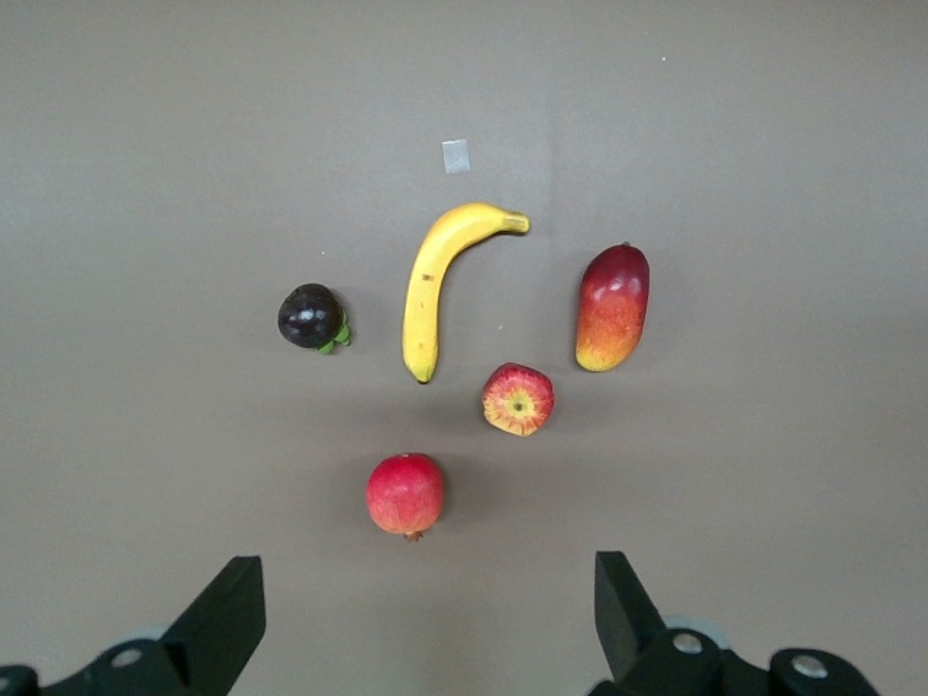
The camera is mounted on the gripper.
**Compute the displacement from the fingertips to the small dark fruit in the end-effector frame. Reply in plain English.**
To land the fingertips on the small dark fruit, translate the gripper 0.135 m left, 0.067 m up and 0.360 m forward.

**How much reach is still needed along the approach axis to get level with the banana? Reply in plain English.**
The approach-axis offset between the TCP and the banana is 0.375 m.

**How far is the pomegranate at (403, 486) beyond where the jaws currently end, along the gripper axis? Reply in plain English.**
For the fingertips to be even with the pomegranate at (403, 486), the arm must advance 0.362 m.

**For the pomegranate at (403, 486), what's the left/right correction for the gripper? Reply in plain English.**
Seen from the wrist camera, the pomegranate at (403, 486) is offset from the fingertips by 0.052 m left.

**sideways offset the banana vs gripper
Reply in plain English.**
Lining my fingers up with the banana takes a sideways move of 0.010 m right.

**In the gripper's own frame, what's the up/down move from the current aim to the banana? Reply in plain English.**
In the gripper's own frame, the banana's up/down displacement from the approach line is 0.151 m up.

